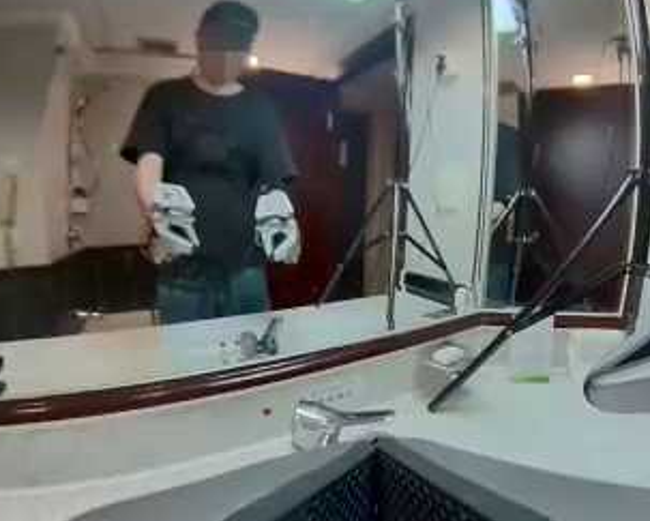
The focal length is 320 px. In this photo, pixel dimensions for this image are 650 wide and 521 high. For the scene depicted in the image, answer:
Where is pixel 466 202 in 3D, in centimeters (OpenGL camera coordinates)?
(45.8, 19.5, -97.9)

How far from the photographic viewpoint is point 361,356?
1.618 ft

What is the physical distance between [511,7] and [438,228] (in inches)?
29.86

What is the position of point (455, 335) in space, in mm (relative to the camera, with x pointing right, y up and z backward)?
(259, -151, -596)

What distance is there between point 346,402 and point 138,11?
204.0cm

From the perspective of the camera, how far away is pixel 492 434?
1.399 feet

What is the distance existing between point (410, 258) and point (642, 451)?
895mm

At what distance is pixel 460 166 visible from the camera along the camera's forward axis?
98.3 centimetres

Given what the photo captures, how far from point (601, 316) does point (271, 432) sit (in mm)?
725

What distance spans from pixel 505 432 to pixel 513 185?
69.6 centimetres

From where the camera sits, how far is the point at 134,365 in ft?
2.20

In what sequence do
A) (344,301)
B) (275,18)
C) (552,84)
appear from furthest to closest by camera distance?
(275,18) → (344,301) → (552,84)

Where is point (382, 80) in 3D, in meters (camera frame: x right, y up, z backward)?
(0.288, 0.974, -1.592)

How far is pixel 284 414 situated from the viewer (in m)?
0.45

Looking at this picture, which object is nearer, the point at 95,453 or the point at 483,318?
the point at 95,453

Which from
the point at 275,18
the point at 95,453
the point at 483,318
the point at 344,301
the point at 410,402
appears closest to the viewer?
the point at 95,453

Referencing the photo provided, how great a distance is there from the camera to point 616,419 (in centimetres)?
40.0

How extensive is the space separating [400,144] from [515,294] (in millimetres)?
557

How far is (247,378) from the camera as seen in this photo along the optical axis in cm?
41.1

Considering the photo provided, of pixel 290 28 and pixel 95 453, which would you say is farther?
pixel 290 28

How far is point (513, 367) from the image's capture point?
0.58 m

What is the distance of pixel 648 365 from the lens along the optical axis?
0.436 ft

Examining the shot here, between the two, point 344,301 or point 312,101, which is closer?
point 344,301
